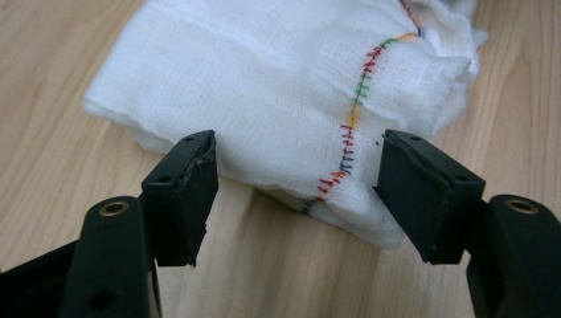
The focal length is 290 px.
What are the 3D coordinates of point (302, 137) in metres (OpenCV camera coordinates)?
(0.009, -0.008, 0.106)

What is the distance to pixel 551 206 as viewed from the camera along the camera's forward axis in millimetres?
109

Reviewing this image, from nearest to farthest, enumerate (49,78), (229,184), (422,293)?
(422,293), (229,184), (49,78)

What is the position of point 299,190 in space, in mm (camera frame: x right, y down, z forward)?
(7, 11, 104)

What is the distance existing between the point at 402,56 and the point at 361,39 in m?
0.016

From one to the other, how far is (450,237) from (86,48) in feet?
0.644

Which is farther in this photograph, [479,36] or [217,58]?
[479,36]

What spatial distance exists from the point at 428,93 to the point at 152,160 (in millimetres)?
117

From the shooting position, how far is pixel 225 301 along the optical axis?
108 millimetres

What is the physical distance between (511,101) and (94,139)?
0.195 m

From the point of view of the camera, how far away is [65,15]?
6.85 inches

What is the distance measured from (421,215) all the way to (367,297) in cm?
4.7

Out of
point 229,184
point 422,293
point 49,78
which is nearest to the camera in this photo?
point 422,293

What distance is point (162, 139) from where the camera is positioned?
11.7 cm

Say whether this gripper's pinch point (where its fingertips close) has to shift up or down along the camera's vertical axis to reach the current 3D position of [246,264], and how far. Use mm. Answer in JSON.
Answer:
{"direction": "down", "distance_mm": 35}

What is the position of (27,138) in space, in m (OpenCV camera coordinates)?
(-0.128, -0.010, 0.144)

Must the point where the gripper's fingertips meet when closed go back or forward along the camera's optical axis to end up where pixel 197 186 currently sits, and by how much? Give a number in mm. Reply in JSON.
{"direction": "back", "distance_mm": 32}

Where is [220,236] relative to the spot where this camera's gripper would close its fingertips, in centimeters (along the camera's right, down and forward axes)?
(-3.5, 2.5, 0.5)

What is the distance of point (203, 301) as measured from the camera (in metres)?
0.109

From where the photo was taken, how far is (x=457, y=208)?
67mm

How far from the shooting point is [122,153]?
136 mm

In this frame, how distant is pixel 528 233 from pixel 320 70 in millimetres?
76

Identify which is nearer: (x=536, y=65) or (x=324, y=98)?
(x=324, y=98)

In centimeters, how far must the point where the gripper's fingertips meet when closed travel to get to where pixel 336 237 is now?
2.7

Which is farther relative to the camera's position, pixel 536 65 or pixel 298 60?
pixel 536 65

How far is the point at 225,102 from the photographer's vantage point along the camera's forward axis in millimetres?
110

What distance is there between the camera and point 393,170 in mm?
85
